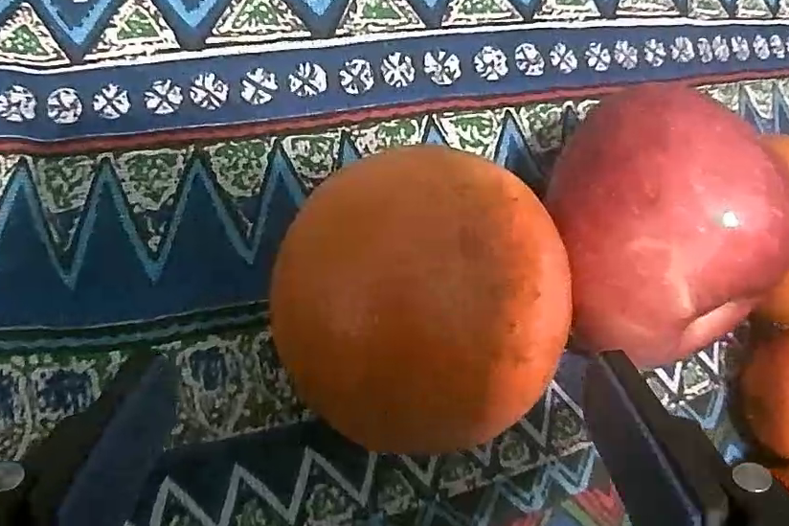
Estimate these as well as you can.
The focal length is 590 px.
The red apple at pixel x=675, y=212 is the target; the vertical direction the bigger orange at pixel x=419, y=303 needs to travel in the image is up.
To place the bigger orange at pixel x=419, y=303 at the red apple, the robot would have to move it horizontally to the right in the image.
